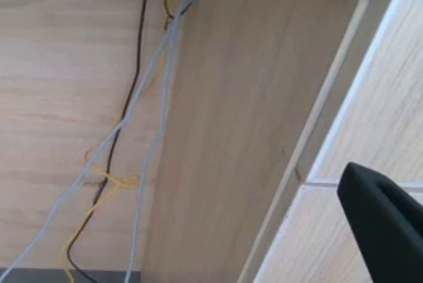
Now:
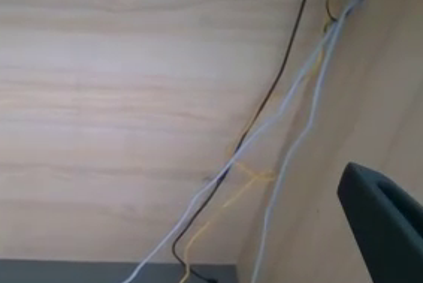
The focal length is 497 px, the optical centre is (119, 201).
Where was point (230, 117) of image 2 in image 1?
[98, 120]
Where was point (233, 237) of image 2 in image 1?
[131, 244]
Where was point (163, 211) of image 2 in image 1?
[52, 217]
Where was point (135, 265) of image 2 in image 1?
[32, 272]
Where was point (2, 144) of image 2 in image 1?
out of view
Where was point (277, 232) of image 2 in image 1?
[156, 241]
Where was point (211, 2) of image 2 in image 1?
out of view
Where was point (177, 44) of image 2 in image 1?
[23, 43]
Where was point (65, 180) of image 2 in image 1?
out of view
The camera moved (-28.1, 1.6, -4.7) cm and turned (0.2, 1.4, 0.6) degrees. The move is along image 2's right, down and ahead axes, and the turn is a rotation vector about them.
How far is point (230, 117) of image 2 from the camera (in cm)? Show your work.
In image 1: (98, 120)
Lens distortion: small
Without the rotation = (98, 120) rotated by (-0.2, -1.4, -0.6) degrees = (85, 122)
Shift in x = 85 - 230 = -145 px
Pixels from centre = 85 - 119 = -34 px
Depth = (focal length * move right - pixels from centre * move ahead) / shift = (497 * (-28.1) - (-34) * (-4.7)) / (-145) = (-13965.7 - 159.8) / (-145) = -14125.5 / (-145) = 97.4 cm
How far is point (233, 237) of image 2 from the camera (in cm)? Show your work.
In image 1: (131, 244)
Lens distortion: small
Without the rotation = (131, 244) rotated by (-0.2, -1.4, -0.6) degrees = (119, 246)
Shift in x = 119 - 233 = -114 px
Pixels from centre = 119 - 119 = 0 px
Depth = (focal length * move right - pixels from centre * move ahead) / shift = (497 * (-28.1) - 0 * (-4.7)) / (-114) = (-13965.7 - 0) / (-114) = -13965.7 / (-114) = 122.5 cm
